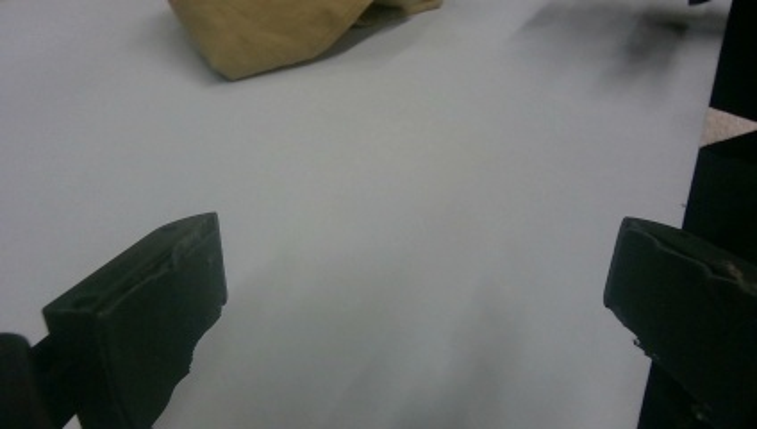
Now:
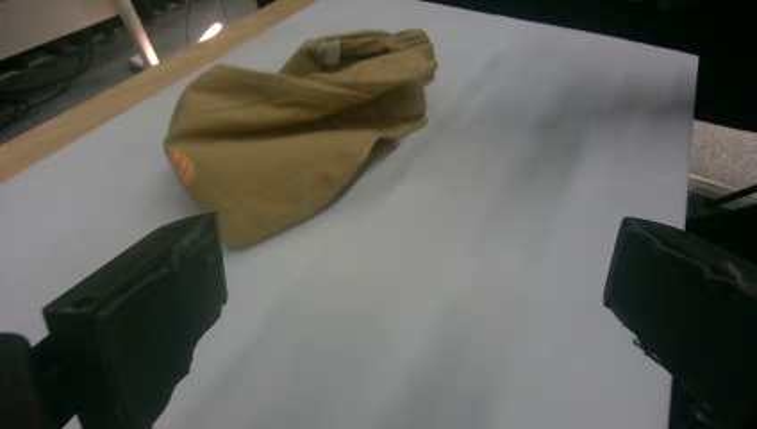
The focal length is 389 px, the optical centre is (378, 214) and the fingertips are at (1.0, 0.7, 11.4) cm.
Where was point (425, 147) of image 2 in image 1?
[437, 21]
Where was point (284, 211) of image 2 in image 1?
[279, 43]
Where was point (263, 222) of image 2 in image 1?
[255, 49]
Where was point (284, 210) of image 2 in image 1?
[279, 41]
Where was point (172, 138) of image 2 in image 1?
out of view
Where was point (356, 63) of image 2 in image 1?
out of view
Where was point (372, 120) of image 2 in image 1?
out of view
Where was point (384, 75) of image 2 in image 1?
out of view
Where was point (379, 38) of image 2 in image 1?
out of view
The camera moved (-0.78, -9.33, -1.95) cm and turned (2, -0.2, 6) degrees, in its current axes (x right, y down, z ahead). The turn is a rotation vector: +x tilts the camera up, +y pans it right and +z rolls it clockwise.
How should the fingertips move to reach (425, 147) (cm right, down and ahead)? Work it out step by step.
Same point in image 1: (437, 21)
Lens distortion: small
With the camera's turn undone = (437, 21) rotated by (-2, 0.2, -6) degrees = (418, 32)
Disparity in y = 32 - 147 = -115 px
Pixels from centre = 32 - 214 = -182 px
Depth = (focal length × move down - pixels from centre × move ahead) / disparity = (389 × (-9.33) - (-182) × (-1.95)) / (-115) = (-3629.37 - 354.9) / (-115) = -3984.27 / (-115) = 34.6 cm
Right of the camera = (x - centre x) × depth / focal length = (425 - 378) × 34.6 / 389 = 4.2 cm
Down from the camera = (y - centre y) × depth / focal length = (147 - 214) × 34.6 / 389 = -6.0 cm
Offset = (right, down, depth) - fingertips = (4.2, -6.0, 34.6) - (1.0, 0.7, 11.4) = (3.2, -6.7, 23.2) cm
Between the fingers? no
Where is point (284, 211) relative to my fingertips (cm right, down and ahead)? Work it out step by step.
Same point in image 1: (279, 43)
Lens distortion: small
With the camera's turn undone = (279, 43) rotated by (-2, 0.2, -6) degrees = (265, 70)
Disparity in y = 70 - 211 = -141 px
Pixels from centre = 70 - 214 = -144 px
Depth = (focal length × move down - pixels from centre × move ahead) / disparity = (389 × (-9.33) - (-144) × (-1.95)) / (-141) = (-3629.37 - 280.8) / (-141) = -3910.17 / (-141) = 27.7 cm
Right of the camera = (x - centre x) × depth / focal length = (284 - 378) × 27.7 / 389 = -6.7 cm
Down from the camera = (y - centre y) × depth / focal length = (211 - 214) × 27.7 / 389 = -0.2 cm
Offset = (right, down, depth) - fingertips = (-6.7, -0.2, 27.7) - (1.0, 0.7, 11.4) = (-7.7, -0.9, 16.3) cm
Between the fingers? no
